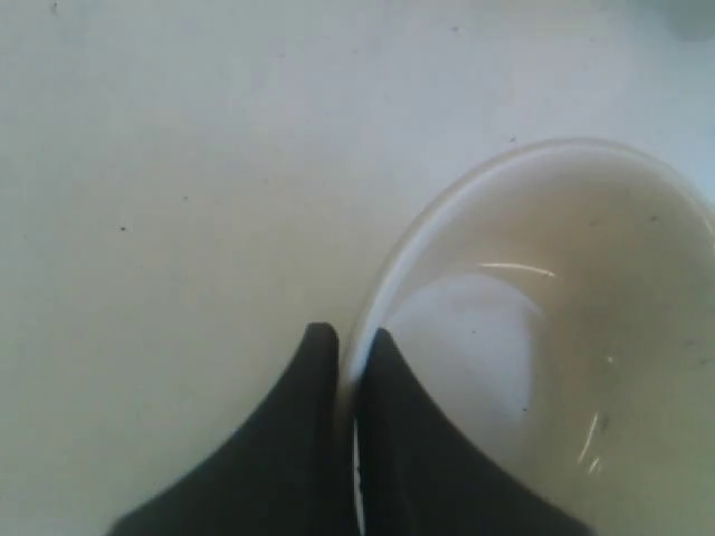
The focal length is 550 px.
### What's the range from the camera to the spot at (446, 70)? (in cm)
18.0 cm.

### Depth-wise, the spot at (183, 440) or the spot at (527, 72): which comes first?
The spot at (183, 440).

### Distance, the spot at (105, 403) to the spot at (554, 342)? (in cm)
13.1 cm.

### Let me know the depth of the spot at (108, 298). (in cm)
14.9 cm.

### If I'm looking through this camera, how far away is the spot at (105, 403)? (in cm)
14.9 cm.

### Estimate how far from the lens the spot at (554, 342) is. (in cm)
17.1 cm.

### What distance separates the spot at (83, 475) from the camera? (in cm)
15.1 cm.

